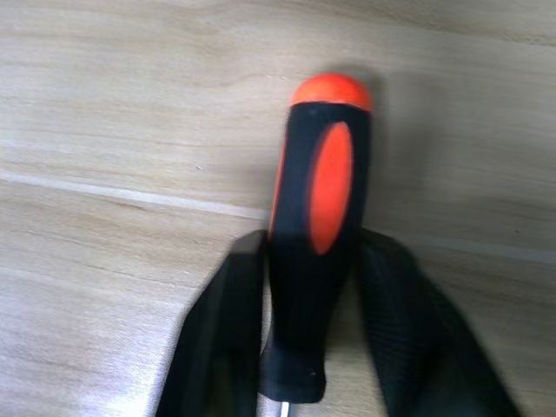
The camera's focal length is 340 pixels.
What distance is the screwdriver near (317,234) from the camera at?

About 3.5 inches.

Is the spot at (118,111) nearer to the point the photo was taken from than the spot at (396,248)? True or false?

false

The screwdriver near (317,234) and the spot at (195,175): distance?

About 2.0 inches.

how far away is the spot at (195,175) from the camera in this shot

The spot at (195,175) sits about 4.6 inches away.

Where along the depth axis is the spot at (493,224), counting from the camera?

The camera is 4.1 inches from the spot at (493,224).

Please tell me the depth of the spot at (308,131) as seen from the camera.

Around 3.5 inches.

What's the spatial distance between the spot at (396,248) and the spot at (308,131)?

Around 1.5 inches, point to point.

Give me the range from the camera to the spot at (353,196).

Somewhere near 3.5 inches.

